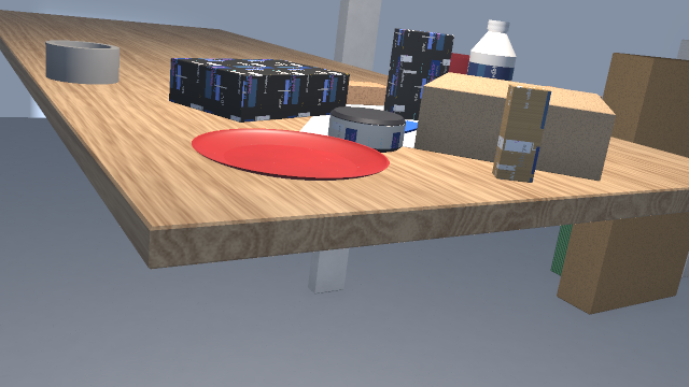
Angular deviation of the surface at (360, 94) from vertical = 0 degrees
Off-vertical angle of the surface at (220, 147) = 75 degrees
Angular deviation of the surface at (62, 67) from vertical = 0 degrees
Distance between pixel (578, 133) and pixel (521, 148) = 8.9 cm
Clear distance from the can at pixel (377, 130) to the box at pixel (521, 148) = 10.6 cm
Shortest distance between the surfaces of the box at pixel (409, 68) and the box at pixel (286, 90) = 6.4 cm
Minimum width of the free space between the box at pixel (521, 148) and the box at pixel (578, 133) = 4.4 cm
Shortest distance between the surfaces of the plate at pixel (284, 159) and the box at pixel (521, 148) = 11.5 cm
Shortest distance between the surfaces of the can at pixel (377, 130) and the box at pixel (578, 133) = 1.4 cm
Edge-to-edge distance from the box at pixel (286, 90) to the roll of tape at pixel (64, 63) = 13.4 cm
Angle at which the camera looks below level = 16 degrees
